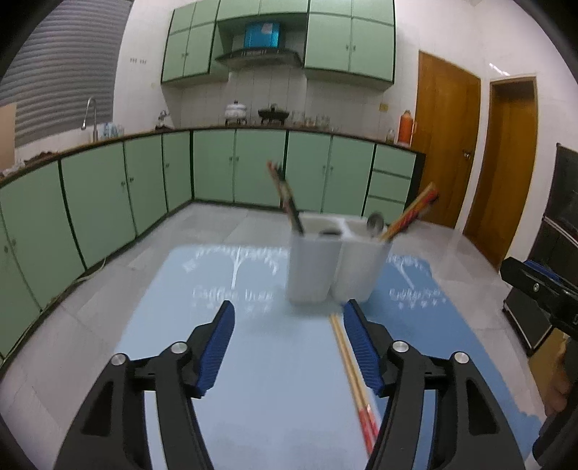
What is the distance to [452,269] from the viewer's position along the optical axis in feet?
4.690

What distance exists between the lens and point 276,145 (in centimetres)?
174.1

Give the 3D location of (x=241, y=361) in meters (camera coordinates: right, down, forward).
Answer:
(-0.058, 0.141, 0.241)

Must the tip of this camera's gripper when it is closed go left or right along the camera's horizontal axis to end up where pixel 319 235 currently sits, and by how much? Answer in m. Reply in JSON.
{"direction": "right", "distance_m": 0.039}

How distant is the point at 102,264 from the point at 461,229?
359.1cm

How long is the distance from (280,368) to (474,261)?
87.99 inches

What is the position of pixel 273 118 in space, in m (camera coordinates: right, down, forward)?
(-0.148, -1.199, 1.844)

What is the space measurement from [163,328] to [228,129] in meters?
1.904

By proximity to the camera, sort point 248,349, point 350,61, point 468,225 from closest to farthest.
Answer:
point 248,349
point 350,61
point 468,225

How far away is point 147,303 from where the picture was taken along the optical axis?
29.3cm

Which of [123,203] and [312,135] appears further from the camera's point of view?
[312,135]

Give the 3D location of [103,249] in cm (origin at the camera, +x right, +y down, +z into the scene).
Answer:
(-120.0, 2.3, 105.8)

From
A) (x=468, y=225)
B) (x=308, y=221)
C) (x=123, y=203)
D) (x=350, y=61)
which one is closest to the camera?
(x=308, y=221)

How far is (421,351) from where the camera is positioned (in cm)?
25.9

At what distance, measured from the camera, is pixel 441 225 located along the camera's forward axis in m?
2.277

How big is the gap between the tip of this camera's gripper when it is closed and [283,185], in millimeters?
133

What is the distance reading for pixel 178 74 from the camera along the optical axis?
5.127ft

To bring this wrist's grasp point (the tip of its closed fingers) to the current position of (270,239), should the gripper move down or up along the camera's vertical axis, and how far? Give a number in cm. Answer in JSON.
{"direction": "up", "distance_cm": 8.1}

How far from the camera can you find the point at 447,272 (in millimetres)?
1384

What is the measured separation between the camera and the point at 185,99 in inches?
81.81

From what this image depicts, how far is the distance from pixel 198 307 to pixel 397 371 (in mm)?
307

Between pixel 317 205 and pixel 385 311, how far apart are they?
5.494 ft

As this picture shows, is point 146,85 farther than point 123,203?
Yes

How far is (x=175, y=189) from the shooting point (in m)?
1.768

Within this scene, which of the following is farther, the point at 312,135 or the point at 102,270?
the point at 312,135

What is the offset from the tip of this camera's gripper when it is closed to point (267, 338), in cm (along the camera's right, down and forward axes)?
(-2.8, 8.8, 14.6)

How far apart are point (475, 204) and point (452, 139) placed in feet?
2.688
